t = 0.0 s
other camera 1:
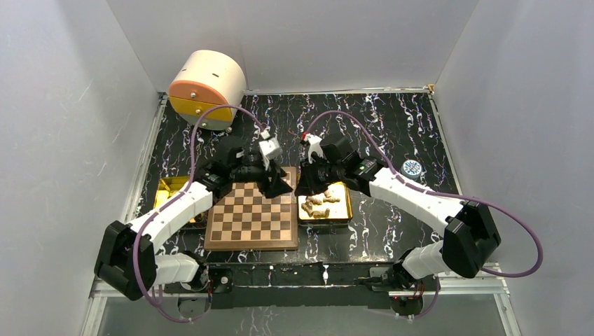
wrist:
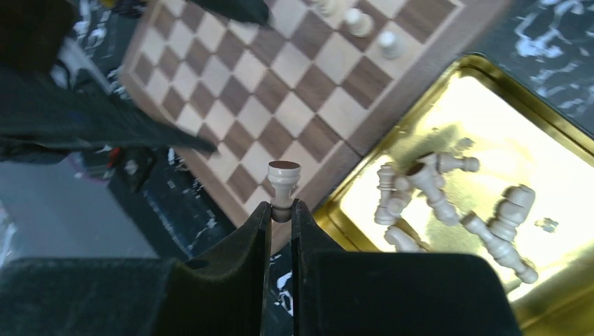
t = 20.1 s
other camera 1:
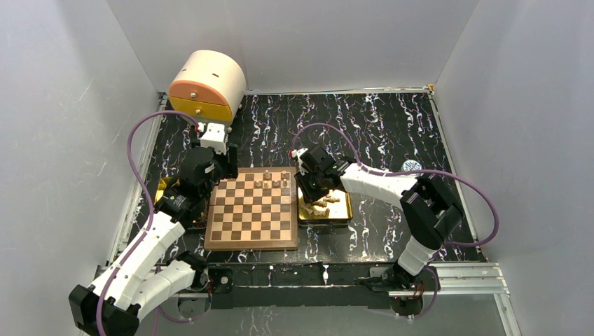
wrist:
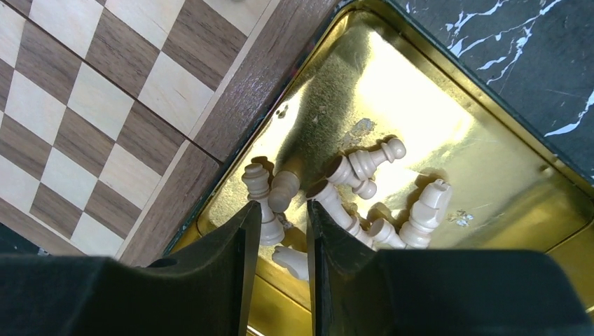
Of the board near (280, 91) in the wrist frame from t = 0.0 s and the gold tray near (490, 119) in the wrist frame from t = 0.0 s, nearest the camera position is the gold tray.
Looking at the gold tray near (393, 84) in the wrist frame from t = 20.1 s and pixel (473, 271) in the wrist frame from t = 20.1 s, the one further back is the gold tray near (393, 84) in the wrist frame from t = 20.1 s.
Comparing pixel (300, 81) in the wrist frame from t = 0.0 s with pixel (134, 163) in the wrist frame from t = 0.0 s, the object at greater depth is pixel (134, 163) in the wrist frame from t = 0.0 s.
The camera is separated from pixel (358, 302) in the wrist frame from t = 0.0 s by 3.1 cm.
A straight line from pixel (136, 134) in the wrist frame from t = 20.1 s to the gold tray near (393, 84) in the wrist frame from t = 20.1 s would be 13.4 cm long.
